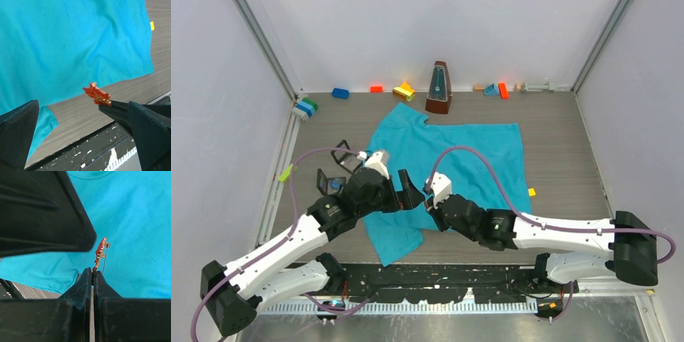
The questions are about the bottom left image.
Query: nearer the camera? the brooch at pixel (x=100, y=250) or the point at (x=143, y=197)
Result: The nearer one is the brooch at pixel (x=100, y=250).
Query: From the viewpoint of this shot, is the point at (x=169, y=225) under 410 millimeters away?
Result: yes
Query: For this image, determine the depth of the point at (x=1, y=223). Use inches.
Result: 2.7 inches or so.
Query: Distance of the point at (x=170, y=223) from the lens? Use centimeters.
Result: I'd estimate 28.6 centimeters.
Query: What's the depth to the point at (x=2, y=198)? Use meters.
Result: Close to 0.064 meters.
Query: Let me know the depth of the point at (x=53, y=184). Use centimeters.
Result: About 6.8 centimeters from the camera.
